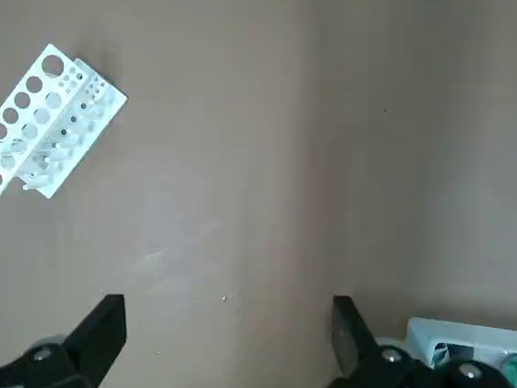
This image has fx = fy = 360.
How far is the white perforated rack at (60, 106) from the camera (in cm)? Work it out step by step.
Actual size ≈ 14.0 cm
Edge pixels: (5, 102), (79, 159)
Size in the image = √((79 - 5)² + (159 - 102)²) = 93 px
Depth = focal length × actual size / size in the image = 360 × 14.0 / 93 = 54.2 cm
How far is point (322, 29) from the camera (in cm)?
58.1
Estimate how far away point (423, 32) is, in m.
0.582
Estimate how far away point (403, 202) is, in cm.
61.8
